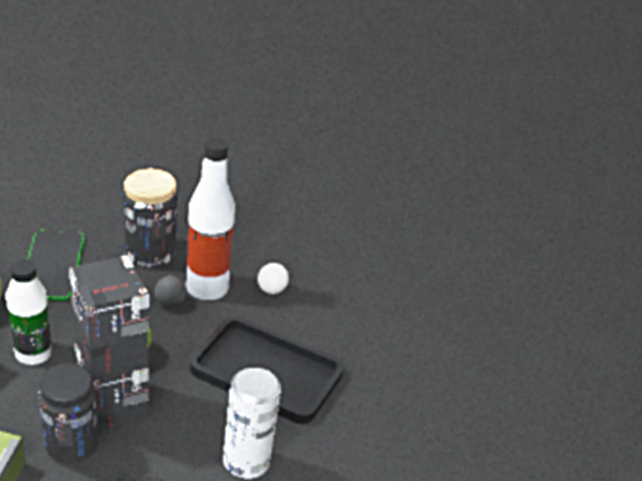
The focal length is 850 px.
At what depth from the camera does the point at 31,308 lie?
1.002 metres

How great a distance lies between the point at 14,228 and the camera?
1.281 meters

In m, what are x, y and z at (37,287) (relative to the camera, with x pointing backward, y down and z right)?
(-1.004, 0.053, -0.343)

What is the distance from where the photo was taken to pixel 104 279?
90.3 centimetres

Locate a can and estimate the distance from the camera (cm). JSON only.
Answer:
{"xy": [251, 422], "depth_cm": 89.8}

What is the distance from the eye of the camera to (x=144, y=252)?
122.5 cm

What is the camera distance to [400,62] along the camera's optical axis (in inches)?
74.59

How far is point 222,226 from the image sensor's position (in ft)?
3.730

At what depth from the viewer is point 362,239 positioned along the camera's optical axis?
1.369m

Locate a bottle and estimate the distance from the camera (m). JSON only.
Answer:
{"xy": [211, 226], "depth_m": 1.131}

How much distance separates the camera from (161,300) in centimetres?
116.0
